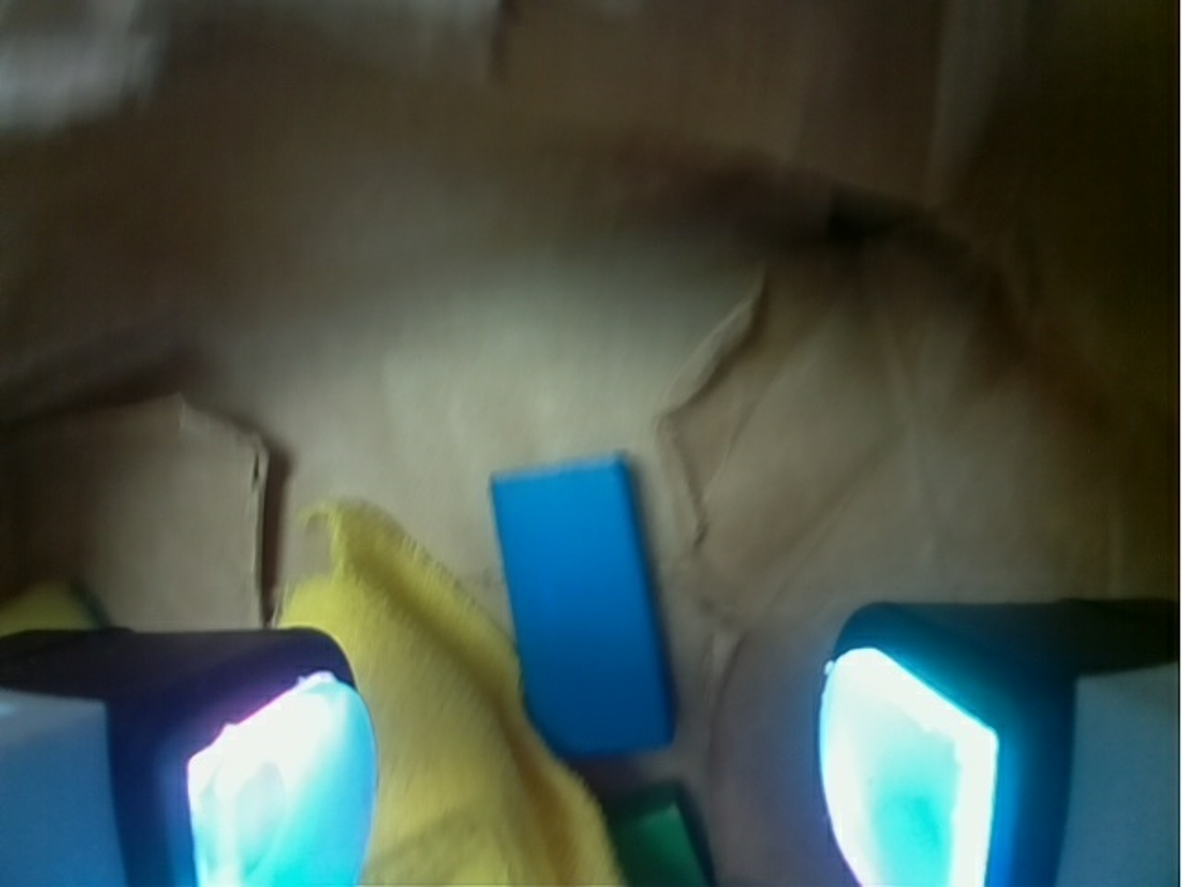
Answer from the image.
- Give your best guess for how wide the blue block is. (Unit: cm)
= 2.9
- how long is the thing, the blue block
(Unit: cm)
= 6.0
